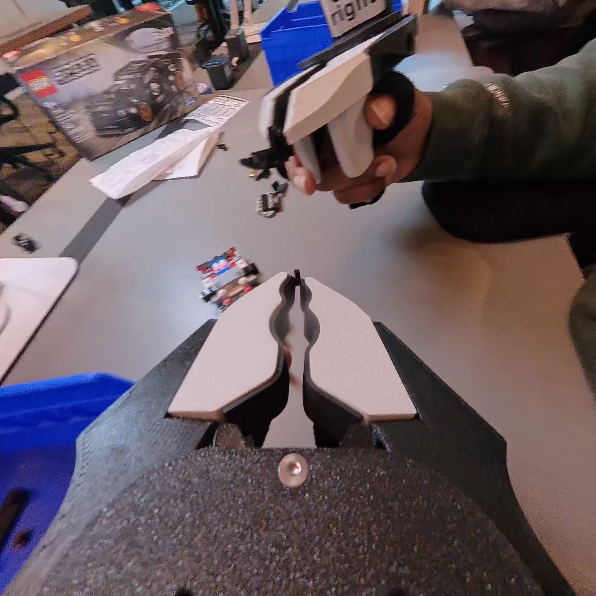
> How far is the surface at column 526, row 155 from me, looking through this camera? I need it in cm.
22.8
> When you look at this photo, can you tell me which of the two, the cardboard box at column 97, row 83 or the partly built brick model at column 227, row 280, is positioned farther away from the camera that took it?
cardboard box
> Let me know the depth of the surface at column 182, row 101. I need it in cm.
51.9
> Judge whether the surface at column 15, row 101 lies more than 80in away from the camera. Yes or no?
Yes
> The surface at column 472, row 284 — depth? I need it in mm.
237
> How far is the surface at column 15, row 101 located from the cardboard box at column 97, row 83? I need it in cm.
430.5
